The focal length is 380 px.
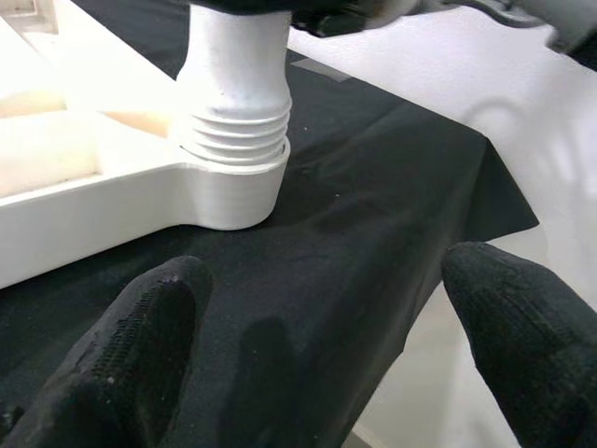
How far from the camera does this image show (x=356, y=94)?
380 mm

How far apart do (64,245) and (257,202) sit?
84mm

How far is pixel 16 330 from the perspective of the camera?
132 mm

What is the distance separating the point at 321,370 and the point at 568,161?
0.331 m

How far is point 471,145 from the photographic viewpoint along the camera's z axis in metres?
0.349

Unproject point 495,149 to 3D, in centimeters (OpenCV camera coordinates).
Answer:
(19.2, -7.4, 36.9)

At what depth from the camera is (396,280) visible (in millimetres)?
203

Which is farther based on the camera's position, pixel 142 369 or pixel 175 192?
pixel 175 192

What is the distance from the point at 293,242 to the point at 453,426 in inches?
21.38

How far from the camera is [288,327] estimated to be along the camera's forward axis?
0.160 meters

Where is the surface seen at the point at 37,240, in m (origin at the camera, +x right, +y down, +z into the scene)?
(-0.098, 0.006, 0.138)

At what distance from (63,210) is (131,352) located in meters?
0.102

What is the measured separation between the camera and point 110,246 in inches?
6.43

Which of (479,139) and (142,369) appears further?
(479,139)

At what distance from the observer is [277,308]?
0.542 ft

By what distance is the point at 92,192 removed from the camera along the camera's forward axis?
0.146 metres

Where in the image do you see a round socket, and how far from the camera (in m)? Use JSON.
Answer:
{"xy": [233, 192], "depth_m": 0.175}

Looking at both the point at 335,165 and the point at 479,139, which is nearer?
the point at 335,165
